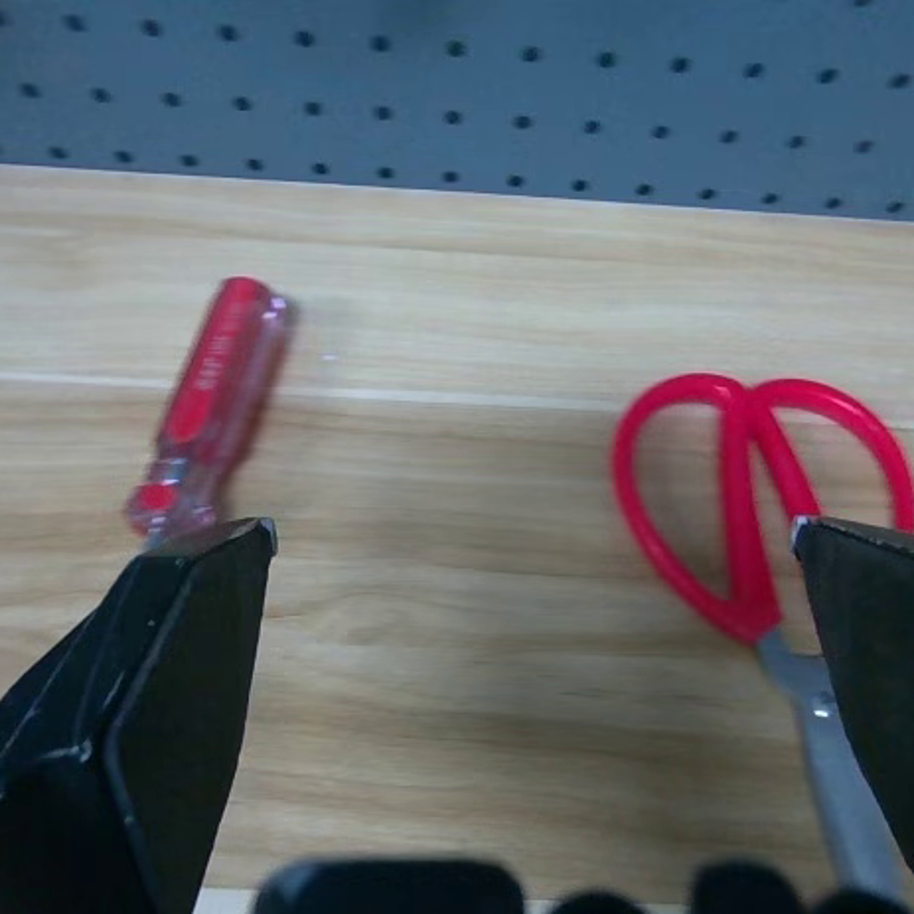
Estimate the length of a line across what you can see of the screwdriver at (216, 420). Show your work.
Real size ≈ 2.4 cm
Opposite edges: (171, 402), (249, 434)
Size in the image = √((249 - 171)² + (434 - 402)²) = 84 px
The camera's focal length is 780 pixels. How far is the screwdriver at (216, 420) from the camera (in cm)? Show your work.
Depth = focal length · real size / size in the image = 780 · 2.4 / 84 = 22.3 cm
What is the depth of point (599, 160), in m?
0.28
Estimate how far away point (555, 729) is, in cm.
19.3
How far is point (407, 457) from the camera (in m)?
0.23
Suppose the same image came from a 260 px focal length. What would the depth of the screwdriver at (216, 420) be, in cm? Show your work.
Depth = focal length · real size / size in the image = 260 · 2.4 / 84 = 7.4 cm
